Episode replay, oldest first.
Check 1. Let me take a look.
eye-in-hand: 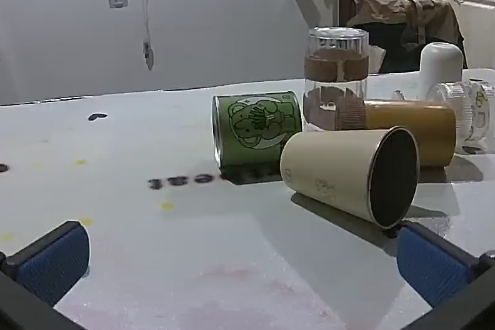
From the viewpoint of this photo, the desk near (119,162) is five hundred four millimetres away.
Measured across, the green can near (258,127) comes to eighty-seven millimetres.
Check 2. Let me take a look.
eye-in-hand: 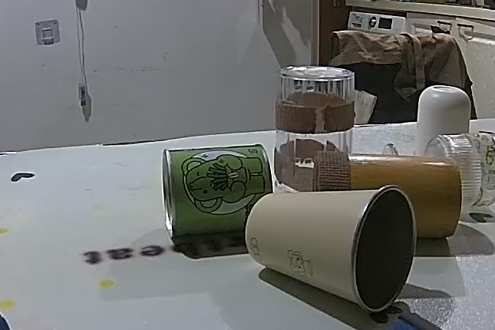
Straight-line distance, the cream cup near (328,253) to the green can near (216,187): one hundred thirty millimetres.
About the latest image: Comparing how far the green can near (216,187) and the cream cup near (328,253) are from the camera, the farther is the green can.
